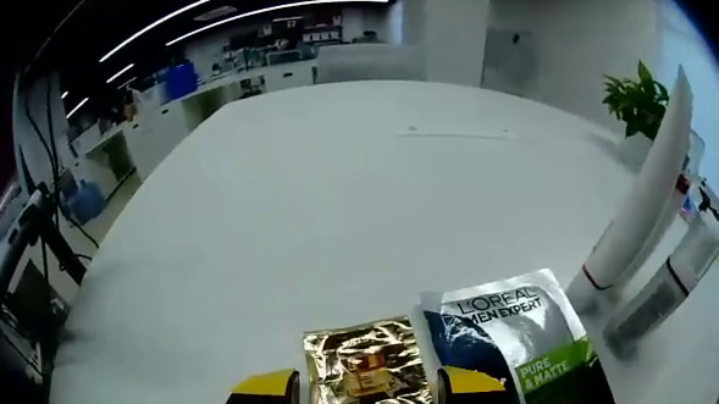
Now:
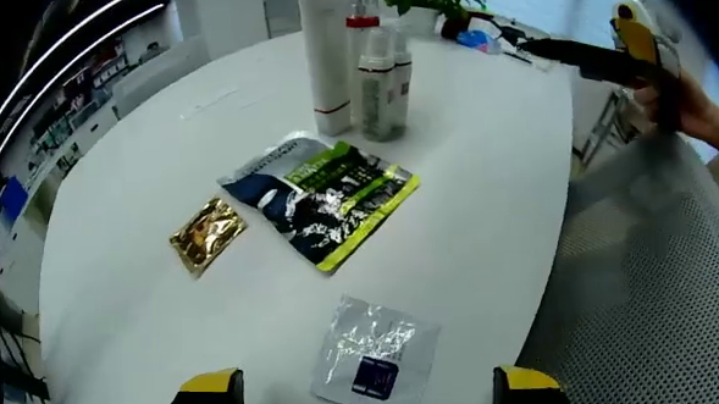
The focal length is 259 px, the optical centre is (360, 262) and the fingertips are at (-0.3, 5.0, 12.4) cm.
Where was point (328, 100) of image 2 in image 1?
[609, 275]
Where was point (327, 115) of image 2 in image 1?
[594, 289]
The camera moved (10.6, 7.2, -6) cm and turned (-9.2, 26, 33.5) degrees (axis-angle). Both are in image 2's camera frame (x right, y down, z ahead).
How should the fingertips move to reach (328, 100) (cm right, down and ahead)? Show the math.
Same point in image 1: (609, 275)
Lens distortion: too large to triangulate
Estimated depth ≈ 21.7 cm
Right of the camera ≈ -3.1 cm
Down from the camera ≈ -15.9 cm
Offset = (right, down, depth) - fingertips = (-3.1, -15.9, 21.7) - (-0.3, 5.0, 12.4) = (-2.8, -20.9, 9.3) cm
Between the fingers? no
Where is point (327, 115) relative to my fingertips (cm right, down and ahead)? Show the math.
Same point in image 1: (594, 289)
Lens distortion: too large to triangulate
Estimated depth ≈ 23.1 cm
Right of the camera ≈ -3.3 cm
Down from the camera ≈ -14.9 cm
Offset = (right, down, depth) - fingertips = (-3.3, -14.9, 23.1) - (-0.3, 5.0, 12.4) = (-3.0, -19.9, 10.7) cm
Between the fingers? no
